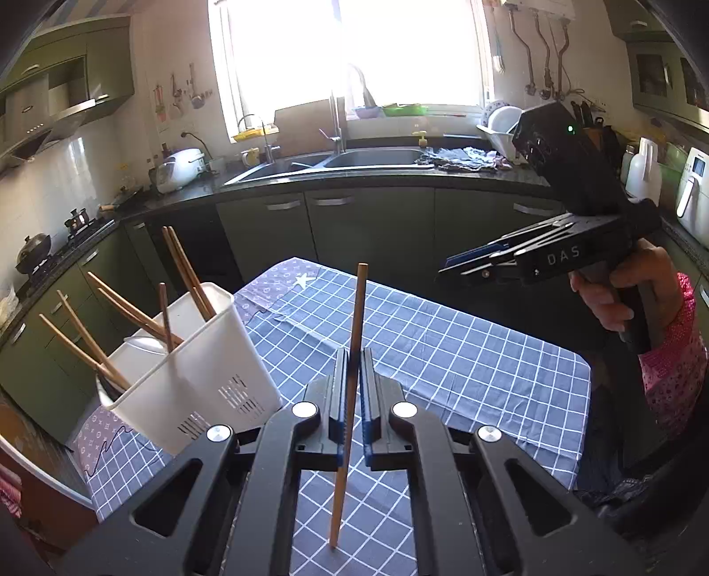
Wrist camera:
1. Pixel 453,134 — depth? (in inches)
roughly 39.6 inches
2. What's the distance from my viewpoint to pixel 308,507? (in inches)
roughly 7.7 inches
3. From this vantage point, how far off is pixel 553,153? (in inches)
roughly 4.9 inches
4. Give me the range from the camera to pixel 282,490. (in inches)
roughly 1.9 inches
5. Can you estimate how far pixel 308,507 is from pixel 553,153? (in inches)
roughly 13.7 inches
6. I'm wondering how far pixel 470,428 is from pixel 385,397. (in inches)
roughly 8.5 inches
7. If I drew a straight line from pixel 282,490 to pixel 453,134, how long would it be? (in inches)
roughly 50.7 inches
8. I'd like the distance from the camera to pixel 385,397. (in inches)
roughly 3.6 inches
